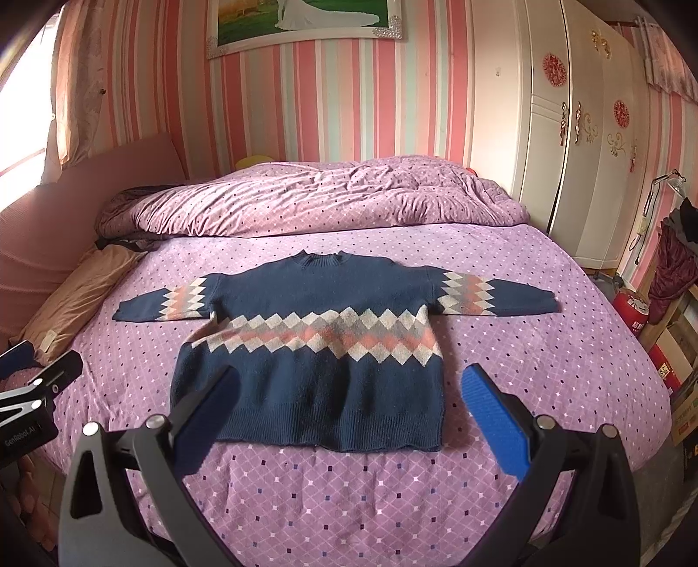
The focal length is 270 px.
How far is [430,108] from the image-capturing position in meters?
1.494

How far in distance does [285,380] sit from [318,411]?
81 millimetres

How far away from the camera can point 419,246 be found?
2.911 ft

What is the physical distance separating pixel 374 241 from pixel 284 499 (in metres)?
0.797

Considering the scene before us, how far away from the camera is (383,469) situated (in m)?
0.332

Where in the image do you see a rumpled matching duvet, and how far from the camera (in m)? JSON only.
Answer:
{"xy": [314, 201], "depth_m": 0.985}

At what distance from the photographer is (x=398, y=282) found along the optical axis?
2.253ft

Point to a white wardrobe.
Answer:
[585, 144]

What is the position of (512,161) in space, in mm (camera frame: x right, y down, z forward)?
(902, -696, 1177)

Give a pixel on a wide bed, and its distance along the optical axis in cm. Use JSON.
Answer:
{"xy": [545, 362], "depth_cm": 46.0}

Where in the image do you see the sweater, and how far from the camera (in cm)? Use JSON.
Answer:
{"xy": [314, 344], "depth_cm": 51.0}

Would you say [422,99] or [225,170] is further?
[225,170]

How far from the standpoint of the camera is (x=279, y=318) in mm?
602

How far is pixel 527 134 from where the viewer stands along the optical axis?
105.4 cm

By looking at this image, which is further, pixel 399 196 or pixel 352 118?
pixel 352 118

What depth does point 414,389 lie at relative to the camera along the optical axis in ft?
1.461

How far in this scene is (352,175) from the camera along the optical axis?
1.115 meters

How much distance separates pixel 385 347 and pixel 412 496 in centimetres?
29.5

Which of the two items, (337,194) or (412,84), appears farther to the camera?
(412,84)

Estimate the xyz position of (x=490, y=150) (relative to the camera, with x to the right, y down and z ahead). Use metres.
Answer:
(0.895, -0.869, 1.388)

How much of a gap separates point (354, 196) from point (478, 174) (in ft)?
3.763
